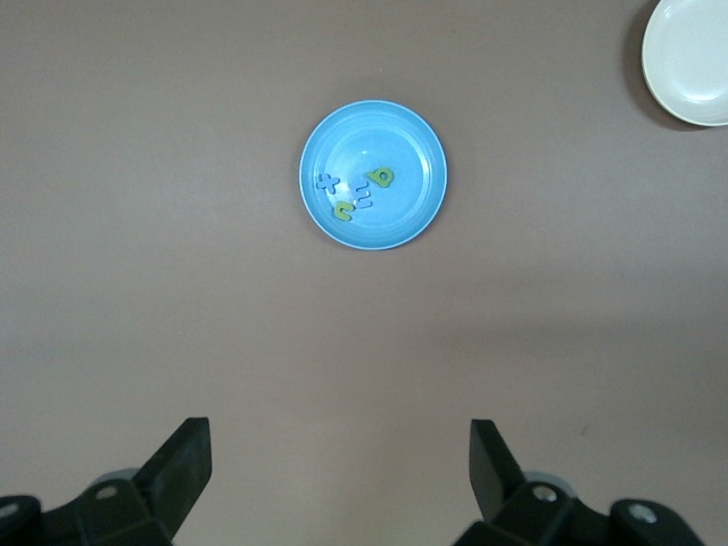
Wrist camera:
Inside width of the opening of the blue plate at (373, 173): 7.4 inches
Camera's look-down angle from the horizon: 84°
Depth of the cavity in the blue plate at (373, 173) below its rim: 0.7 inches
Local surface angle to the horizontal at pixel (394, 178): 1°
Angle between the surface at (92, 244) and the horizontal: 0°
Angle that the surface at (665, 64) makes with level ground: 5°
